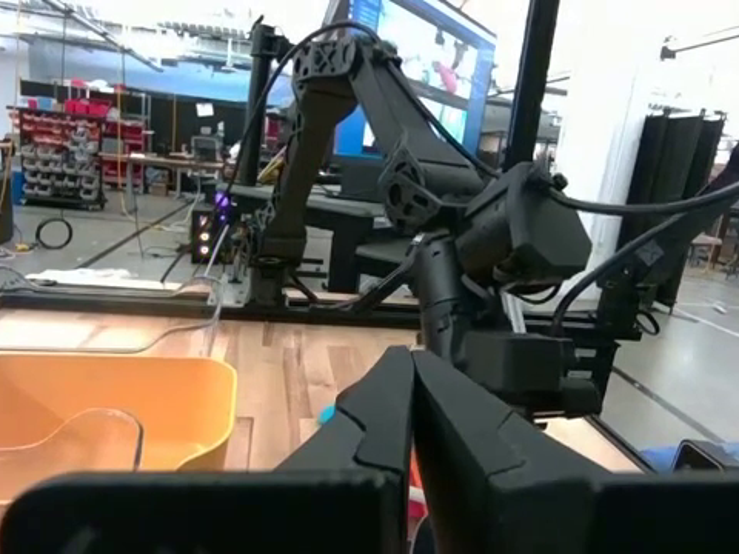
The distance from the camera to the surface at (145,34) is 4.26m.
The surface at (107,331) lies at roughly 0.63m from the camera.
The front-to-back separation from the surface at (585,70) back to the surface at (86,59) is 0.85m.
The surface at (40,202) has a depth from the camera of 4.02m.
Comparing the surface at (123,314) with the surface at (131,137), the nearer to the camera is the surface at (123,314).
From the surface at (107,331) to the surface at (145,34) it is 4.52m.
